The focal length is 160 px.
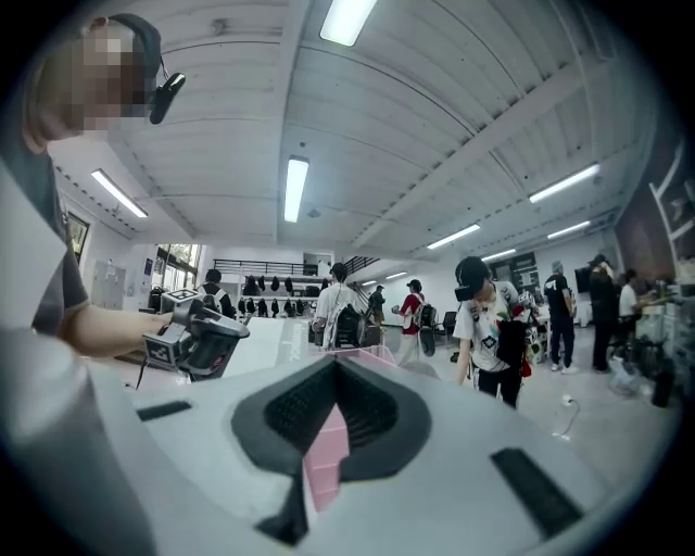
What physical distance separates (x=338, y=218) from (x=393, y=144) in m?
1.70

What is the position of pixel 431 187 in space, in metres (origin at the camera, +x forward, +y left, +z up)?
(1.873, -1.220, 1.230)

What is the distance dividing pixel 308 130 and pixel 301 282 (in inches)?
103.85

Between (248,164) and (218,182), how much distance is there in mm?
616

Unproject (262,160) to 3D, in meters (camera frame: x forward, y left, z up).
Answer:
(1.589, 0.923, 1.406)

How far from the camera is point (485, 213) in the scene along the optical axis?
250.5 centimetres

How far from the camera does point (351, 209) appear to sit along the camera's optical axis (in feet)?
8.93

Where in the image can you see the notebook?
(272, 340)

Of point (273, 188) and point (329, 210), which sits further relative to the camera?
point (329, 210)

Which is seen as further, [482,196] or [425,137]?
[482,196]

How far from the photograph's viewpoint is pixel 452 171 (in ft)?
5.08

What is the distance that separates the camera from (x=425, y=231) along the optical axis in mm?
3483

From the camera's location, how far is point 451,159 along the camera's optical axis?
1.49 meters

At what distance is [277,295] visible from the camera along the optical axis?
299.6 cm

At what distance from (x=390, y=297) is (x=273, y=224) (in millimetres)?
4231

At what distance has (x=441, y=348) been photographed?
3644mm

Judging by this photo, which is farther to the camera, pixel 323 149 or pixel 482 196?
pixel 482 196

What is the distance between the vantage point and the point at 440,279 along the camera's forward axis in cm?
439.8
